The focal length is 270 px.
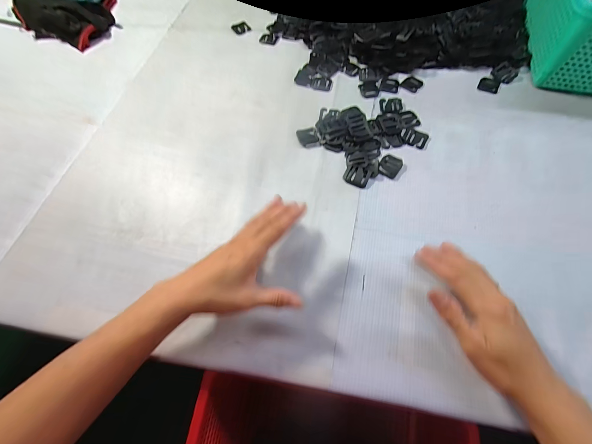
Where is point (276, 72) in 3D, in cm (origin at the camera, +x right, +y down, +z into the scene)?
(-3.5, -27.3, 49.8)

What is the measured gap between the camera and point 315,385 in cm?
27.6

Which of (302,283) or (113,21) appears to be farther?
(113,21)

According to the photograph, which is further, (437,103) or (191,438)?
(437,103)

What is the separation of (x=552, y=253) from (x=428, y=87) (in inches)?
12.22

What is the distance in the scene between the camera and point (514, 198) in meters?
0.360

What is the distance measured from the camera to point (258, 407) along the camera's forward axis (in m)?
0.394

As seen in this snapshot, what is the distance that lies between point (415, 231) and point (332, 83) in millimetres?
299

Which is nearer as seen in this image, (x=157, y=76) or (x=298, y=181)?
(x=298, y=181)

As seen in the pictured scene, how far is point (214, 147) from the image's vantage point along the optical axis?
42.7 cm

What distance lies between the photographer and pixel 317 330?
0.299 meters

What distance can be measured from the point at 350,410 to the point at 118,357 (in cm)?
31.9

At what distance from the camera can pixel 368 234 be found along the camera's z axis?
347mm

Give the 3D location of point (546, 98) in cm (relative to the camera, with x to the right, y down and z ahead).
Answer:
(40.0, -19.8, 43.7)

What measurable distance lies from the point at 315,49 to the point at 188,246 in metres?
0.426

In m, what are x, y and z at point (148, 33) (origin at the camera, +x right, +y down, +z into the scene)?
(-0.312, -0.399, 0.577)

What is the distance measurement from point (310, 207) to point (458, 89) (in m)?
0.335

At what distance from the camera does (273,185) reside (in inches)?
15.22

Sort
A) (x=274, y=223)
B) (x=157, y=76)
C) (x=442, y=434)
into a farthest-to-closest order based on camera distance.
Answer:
(x=157, y=76) → (x=442, y=434) → (x=274, y=223)

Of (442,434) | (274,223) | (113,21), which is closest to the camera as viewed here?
(274,223)

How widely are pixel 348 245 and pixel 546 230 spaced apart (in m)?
0.240

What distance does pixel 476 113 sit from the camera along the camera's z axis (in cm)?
42.9

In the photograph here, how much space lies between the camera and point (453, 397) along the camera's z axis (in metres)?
0.267
